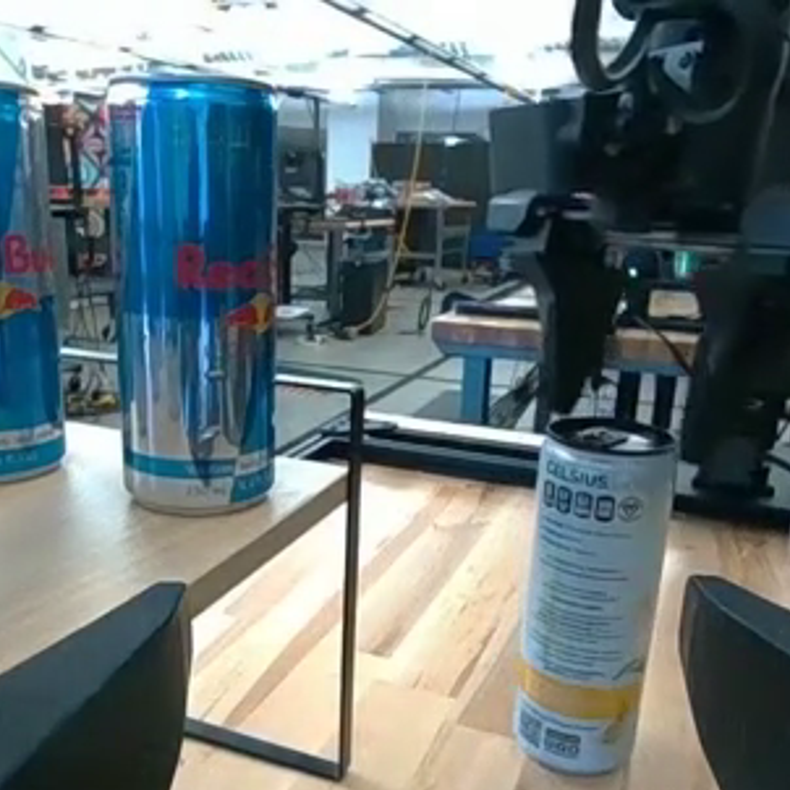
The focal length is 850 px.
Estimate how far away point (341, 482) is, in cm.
33.3
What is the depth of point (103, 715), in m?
0.078
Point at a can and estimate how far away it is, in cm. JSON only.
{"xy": [189, 126], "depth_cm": 24.8}
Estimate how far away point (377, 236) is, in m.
4.754
